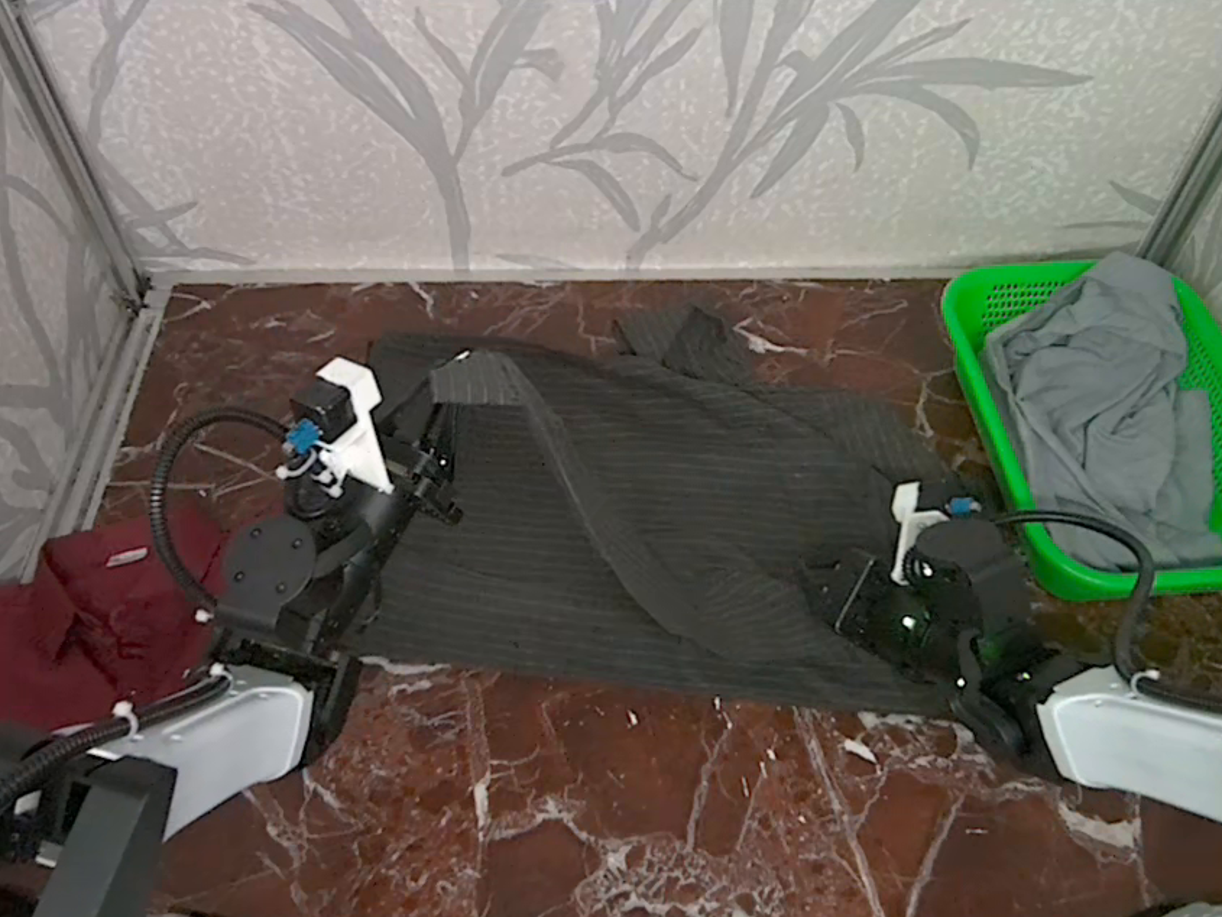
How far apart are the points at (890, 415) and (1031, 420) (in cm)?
13.7
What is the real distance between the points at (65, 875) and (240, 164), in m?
0.864
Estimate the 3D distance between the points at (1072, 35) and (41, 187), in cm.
106.3
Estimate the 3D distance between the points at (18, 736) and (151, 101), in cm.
79.4
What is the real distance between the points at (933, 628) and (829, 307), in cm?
55.7
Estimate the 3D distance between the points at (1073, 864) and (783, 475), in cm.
40.9
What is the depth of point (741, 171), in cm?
118.6
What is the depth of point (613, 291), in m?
1.250
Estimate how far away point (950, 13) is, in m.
1.041
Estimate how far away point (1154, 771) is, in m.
0.584
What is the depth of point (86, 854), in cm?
44.8
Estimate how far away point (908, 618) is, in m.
0.798
